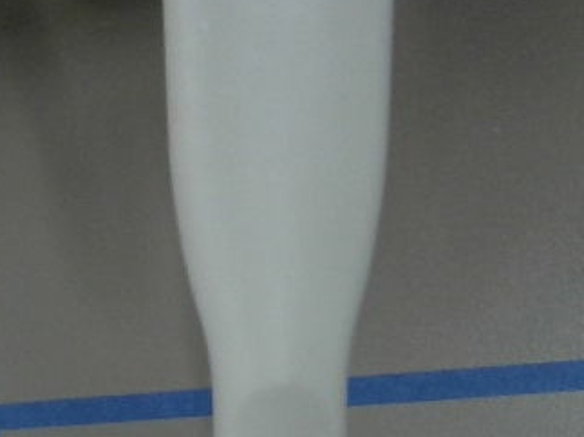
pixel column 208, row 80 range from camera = 11.6 cm.
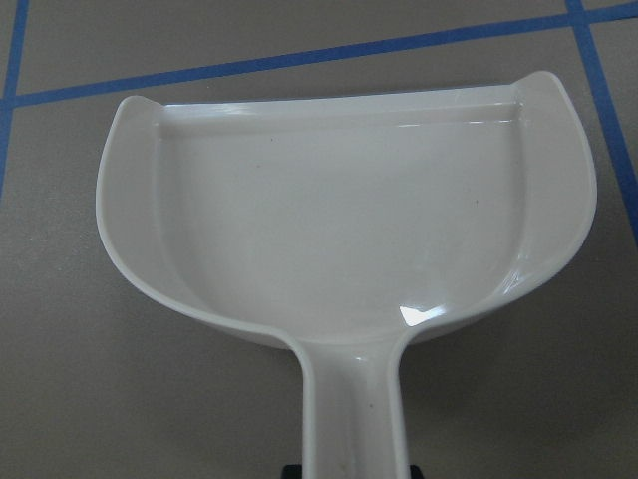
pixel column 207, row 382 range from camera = 26.0 cm.
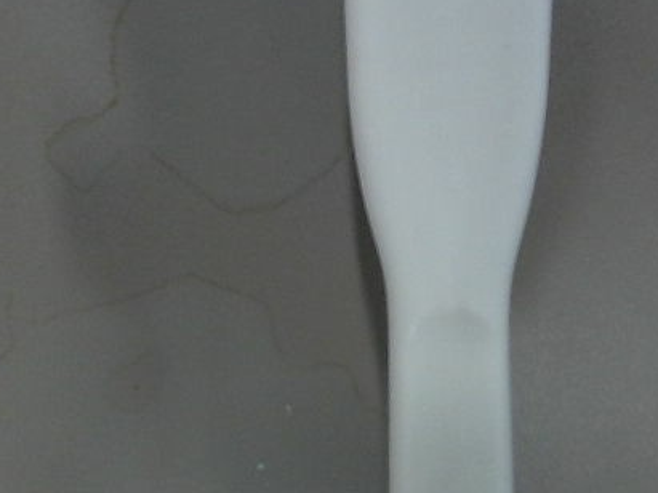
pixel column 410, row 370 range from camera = 13.8 cm.
